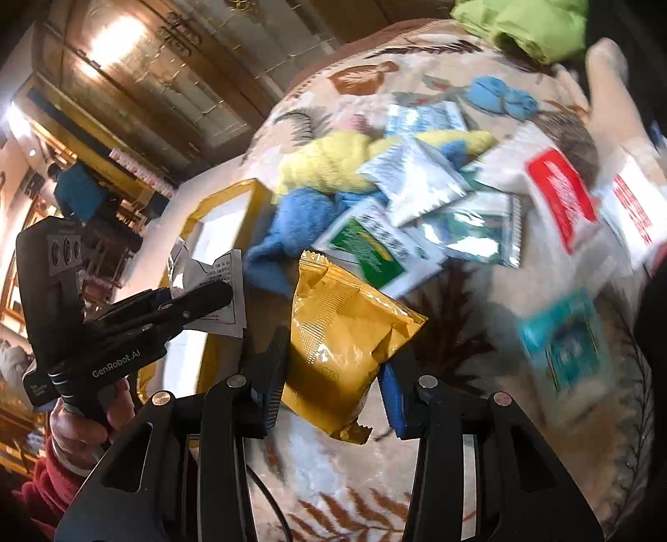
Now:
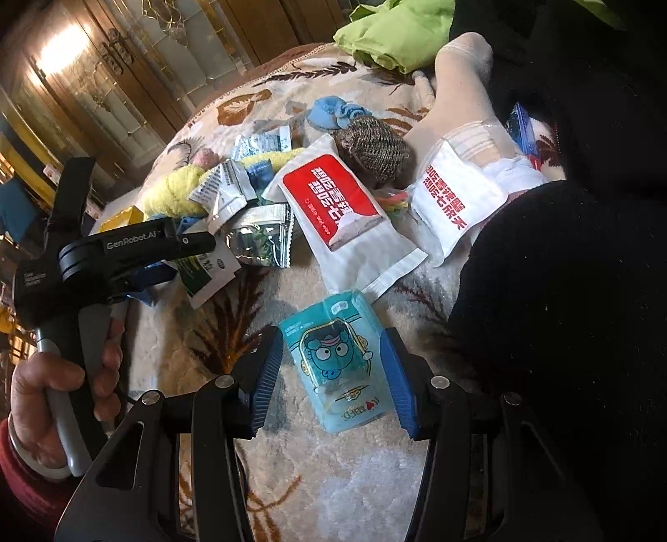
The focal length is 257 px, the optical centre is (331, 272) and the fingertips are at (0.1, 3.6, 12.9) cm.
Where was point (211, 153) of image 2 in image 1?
[364, 121]
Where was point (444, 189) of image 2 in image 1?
[634, 203]
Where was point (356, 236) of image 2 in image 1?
[586, 241]
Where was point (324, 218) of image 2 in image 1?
[562, 217]
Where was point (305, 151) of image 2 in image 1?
[520, 139]
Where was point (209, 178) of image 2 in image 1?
[392, 149]
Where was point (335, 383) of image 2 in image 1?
[573, 387]
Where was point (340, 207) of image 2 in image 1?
[573, 208]
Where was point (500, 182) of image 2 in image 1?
out of view
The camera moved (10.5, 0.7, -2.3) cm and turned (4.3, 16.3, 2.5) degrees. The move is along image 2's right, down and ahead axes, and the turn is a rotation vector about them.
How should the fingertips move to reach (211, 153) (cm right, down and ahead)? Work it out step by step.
In image 1: (364, 121)
Lens distortion: too large to triangulate
Estimated depth: about 26.0 cm
Right of the camera: about -14.3 cm
Down from the camera: about -14.3 cm
Offset = (right, down, depth) - fingertips = (-14.3, -14.3, 26.0) - (0.1, 3.6, 12.9) = (-14.4, -17.9, 13.1) cm
If I closed now, would that point be between the fingertips? no
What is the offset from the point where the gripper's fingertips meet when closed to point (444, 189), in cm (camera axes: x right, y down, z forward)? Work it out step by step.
In image 1: (634, 203)
Lens distortion: too large to triangulate
Estimated depth: about 15.4 cm
Right of the camera: about 7.5 cm
Down from the camera: about -5.6 cm
Offset = (right, down, depth) - fingertips = (7.5, -5.6, 15.4) - (0.1, 3.6, 12.9) = (7.4, -9.2, 2.5) cm
If I closed now, would that point be between the fingertips? no
